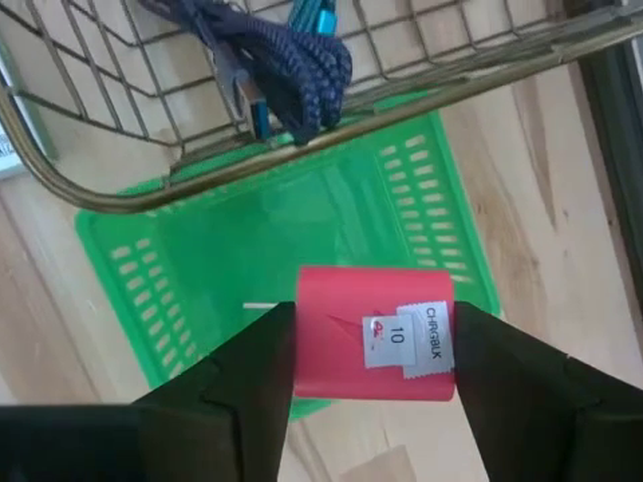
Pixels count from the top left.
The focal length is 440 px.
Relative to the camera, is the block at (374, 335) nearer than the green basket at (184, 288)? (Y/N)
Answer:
Y
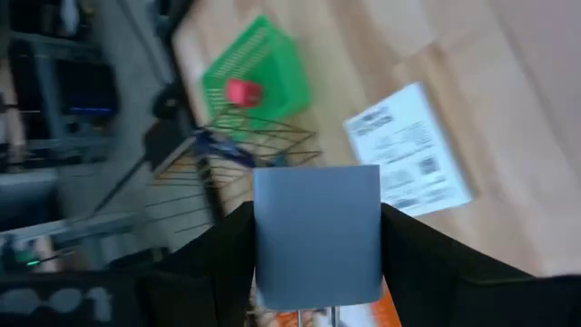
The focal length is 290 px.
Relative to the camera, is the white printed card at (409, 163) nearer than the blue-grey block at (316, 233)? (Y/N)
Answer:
N
